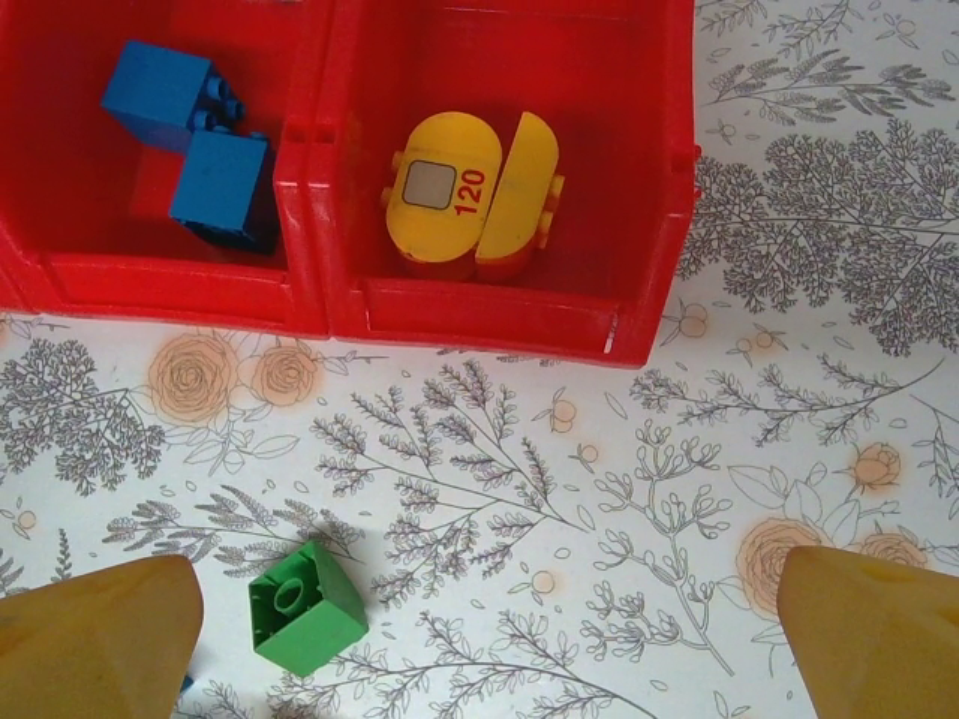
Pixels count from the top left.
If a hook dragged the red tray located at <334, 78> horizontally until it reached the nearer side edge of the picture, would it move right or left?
left

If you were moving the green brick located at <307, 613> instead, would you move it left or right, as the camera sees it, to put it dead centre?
right

